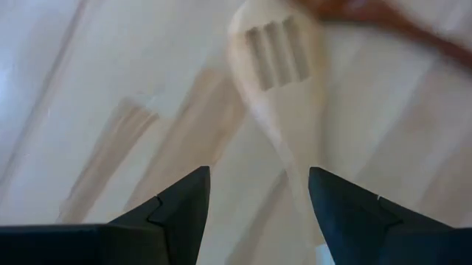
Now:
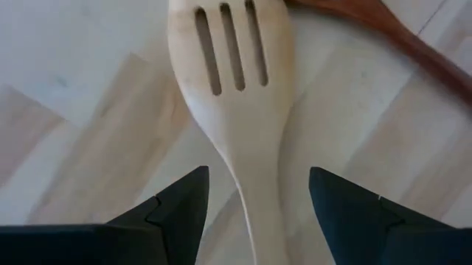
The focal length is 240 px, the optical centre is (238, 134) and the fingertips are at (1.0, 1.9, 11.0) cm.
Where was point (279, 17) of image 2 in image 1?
[308, 29]
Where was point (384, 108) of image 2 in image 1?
[407, 94]
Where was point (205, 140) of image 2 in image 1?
[258, 127]
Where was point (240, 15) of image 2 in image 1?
[280, 31]
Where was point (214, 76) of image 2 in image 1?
[262, 78]
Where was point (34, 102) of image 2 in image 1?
[139, 106]
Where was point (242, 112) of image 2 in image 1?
[284, 104]
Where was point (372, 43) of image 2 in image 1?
[390, 39]
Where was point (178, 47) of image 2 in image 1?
[236, 60]
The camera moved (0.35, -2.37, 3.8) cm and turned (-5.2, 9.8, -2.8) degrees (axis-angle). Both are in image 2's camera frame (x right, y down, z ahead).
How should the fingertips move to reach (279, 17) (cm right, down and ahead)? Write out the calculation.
In image 1: (308, 29)
Lens distortion: small
Without the rotation = (308, 29) rotated by (5.2, -9.8, 2.8) degrees = (273, 9)
Parallax in y = 9 - 17 = -8 px, too small to triangulate
Depth ≈ 11.9 cm
Right of the camera = (x - centre x) · depth / focal length = (279 - 238) · 11.9 / 240 = 2.0 cm
Down from the camera = (y - centre y) · depth / focal length = (17 - 134) · 11.9 / 240 = -5.8 cm
Offset = (right, down, depth) - fingertips = (2.0, -5.8, 11.9) - (1.0, 1.9, 11.0) = (1.0, -7.7, 0.9) cm
Would the fingertips close on that exact spot? no
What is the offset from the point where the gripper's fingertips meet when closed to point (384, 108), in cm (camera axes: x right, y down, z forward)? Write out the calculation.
In image 1: (407, 94)
Lens distortion: small
Without the rotation = (407, 94) rotated by (5.2, -9.8, 2.8) degrees = (356, 83)
Parallax in x = 356 - 384 = -28 px
Pixels from centre = 356 - 238 = 118 px
Depth = (focal length · move right - pixels from centre · move ahead) / parallax = (240 · 0.35 - 118 · 3.8) / (-28) = (84 - 448.4) / (-28) = -364.4 / (-28) = 13.0 cm
Right of the camera = (x - centre x) · depth / focal length = (384 - 238) · 13.0 / 240 = 7.9 cm
Down from the camera = (y - centre y) · depth / focal length = (108 - 134) · 13.0 / 240 = -1.4 cm
Offset = (right, down, depth) - fingertips = (7.9, -1.4, 13.0) - (1.0, 1.9, 11.0) = (6.9, -3.3, 2.0) cm
Would the fingertips close on that exact spot? no
